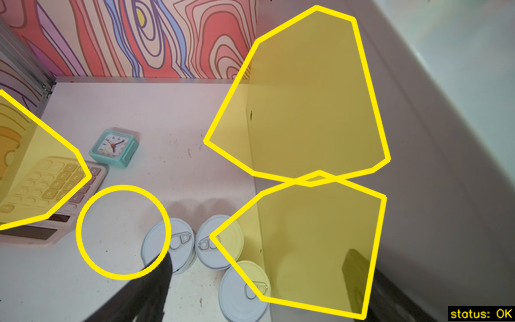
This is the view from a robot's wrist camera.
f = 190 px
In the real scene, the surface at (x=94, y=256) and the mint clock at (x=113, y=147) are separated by 0.184 m, point to point.
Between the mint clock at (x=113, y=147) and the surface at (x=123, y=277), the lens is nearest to the surface at (x=123, y=277).
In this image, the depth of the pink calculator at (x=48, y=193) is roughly 0.323 m.
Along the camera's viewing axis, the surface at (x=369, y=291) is 0.071 m out.
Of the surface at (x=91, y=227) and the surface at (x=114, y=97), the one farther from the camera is the surface at (x=114, y=97).
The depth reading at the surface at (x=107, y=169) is 0.379 m.
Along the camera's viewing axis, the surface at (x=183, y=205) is 0.370 m out.
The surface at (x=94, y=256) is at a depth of 0.315 m.
